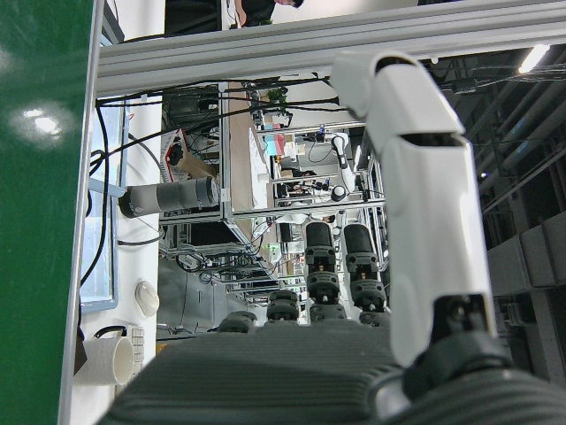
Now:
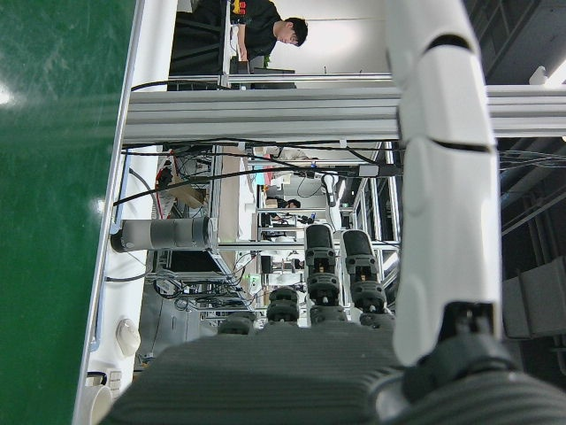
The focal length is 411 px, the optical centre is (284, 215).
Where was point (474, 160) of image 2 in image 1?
moved
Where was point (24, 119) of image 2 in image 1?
out of view
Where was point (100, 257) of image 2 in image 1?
[81, 182]
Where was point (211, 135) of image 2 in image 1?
[191, 78]
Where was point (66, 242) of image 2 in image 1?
[42, 160]
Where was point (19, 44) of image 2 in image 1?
out of view
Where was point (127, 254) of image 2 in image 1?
[138, 220]
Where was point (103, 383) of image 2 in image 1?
[124, 335]
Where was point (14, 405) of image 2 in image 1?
[4, 293]
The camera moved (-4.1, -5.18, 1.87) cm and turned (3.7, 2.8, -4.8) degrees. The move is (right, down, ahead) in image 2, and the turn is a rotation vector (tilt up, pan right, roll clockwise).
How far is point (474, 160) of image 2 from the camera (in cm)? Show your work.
In image 1: it moved, so can't triangulate
Depth by eye ≈ 10.6 cm
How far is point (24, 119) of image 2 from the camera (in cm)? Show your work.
In image 1: out of view, so can't triangulate
Depth by eye ≈ 22.1 cm
